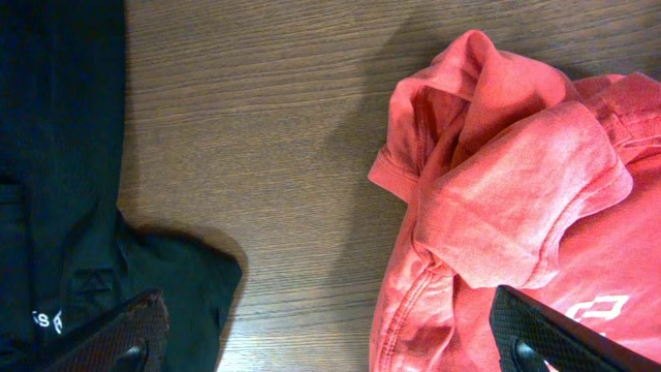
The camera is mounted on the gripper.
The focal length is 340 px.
[request] What side-to-side motion aligns the claw with the black garment at 79,264? (Unit: meters) A rough figure will do.
[reply] left 0.20 meters
[request] Say whether the T-shirt at 520,153 is less than 0.068 meters from the pincer tips. (yes/no)
[reply] no
[request] how far forward along the tool axis is the black garment at 79,264 relative to the finger tips
(Unit: meters) A rough figure will do.
[reply] 0.14 meters
